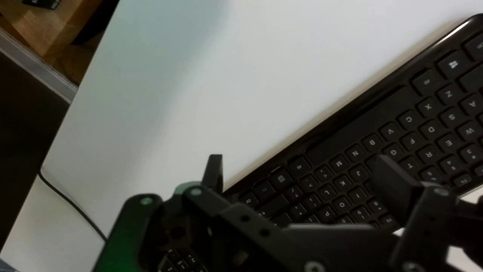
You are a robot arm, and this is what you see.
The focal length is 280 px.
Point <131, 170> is 0.0 cm above the table.
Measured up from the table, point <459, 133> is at 1.8 cm.
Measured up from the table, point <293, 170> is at 1.7 cm.
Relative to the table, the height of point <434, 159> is 1.9 cm.
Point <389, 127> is 1.6 cm above the table.
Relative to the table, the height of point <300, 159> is 1.6 cm.
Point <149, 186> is 0.0 cm above the table.
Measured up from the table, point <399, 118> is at 1.6 cm.
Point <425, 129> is 1.7 cm above the table.
